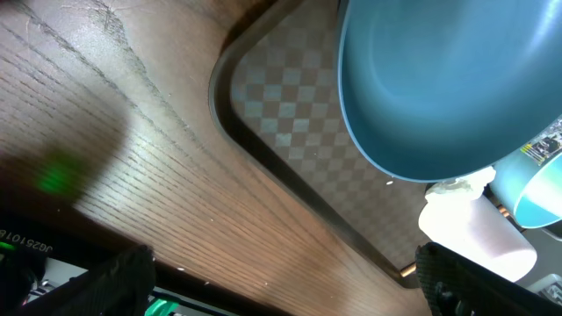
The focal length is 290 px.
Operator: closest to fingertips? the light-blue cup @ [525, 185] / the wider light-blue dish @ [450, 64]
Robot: wider light-blue dish
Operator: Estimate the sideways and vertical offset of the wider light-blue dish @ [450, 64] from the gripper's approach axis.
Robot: 12.9 cm right; 4.2 cm up
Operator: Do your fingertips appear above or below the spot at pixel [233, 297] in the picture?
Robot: above
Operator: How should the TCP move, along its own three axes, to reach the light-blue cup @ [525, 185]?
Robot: 21.9 cm right; 6.1 cm down; 14.8 cm forward
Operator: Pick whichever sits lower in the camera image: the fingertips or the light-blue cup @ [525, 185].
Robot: the fingertips
